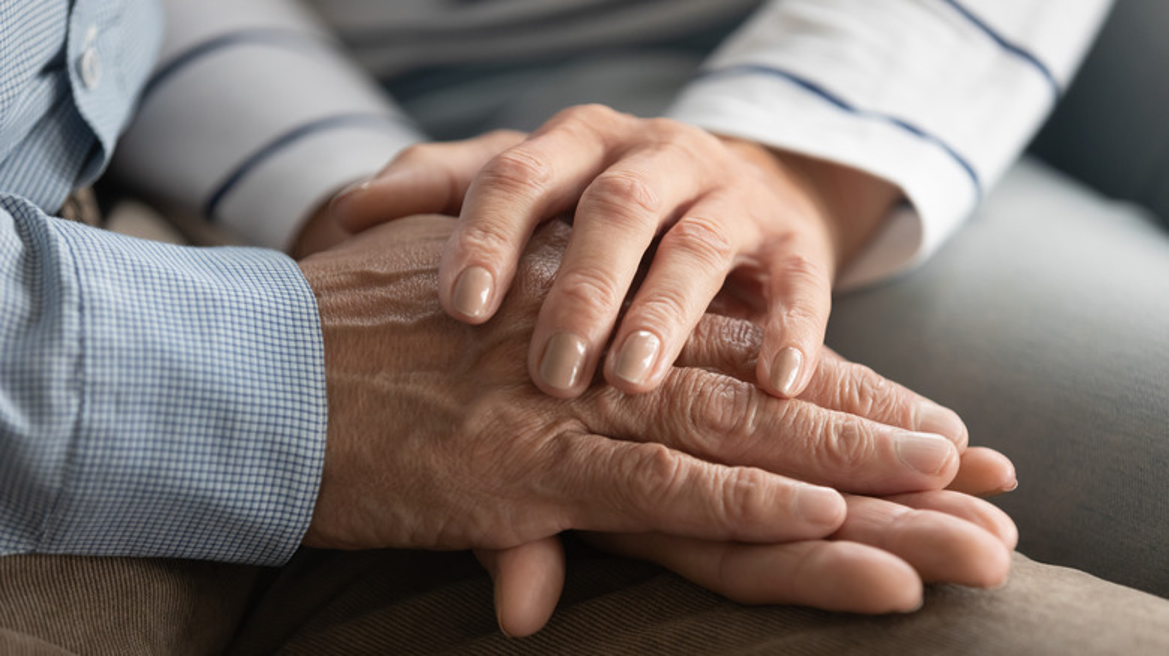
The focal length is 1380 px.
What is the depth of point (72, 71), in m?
0.473
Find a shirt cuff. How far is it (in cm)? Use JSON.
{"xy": [191, 403], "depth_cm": 39.7}
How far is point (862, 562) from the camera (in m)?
0.366
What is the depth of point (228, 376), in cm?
40.3
